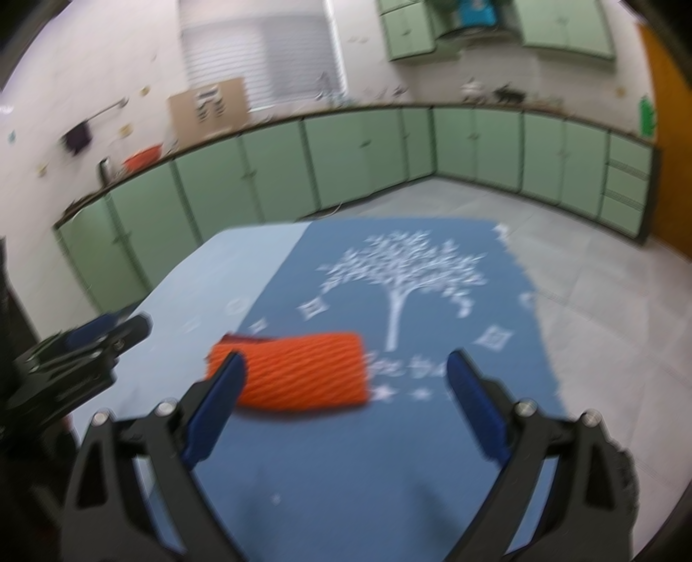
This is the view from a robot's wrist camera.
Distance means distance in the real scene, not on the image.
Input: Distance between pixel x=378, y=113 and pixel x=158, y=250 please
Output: About 183.9 cm apart.
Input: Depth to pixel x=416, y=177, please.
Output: That's 228.1 cm.
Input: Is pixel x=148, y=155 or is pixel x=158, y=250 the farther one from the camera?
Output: Pixel x=158, y=250 is the farther one.
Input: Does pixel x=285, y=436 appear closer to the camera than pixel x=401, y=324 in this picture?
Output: yes
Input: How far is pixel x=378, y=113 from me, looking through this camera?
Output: The depth is 176.2 cm.
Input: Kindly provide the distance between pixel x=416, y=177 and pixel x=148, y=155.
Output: Around 217.6 cm, point to point.
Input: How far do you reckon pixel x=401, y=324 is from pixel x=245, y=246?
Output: It's about 33.3 cm.
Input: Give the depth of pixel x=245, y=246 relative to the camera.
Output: 45.4 cm, roughly.
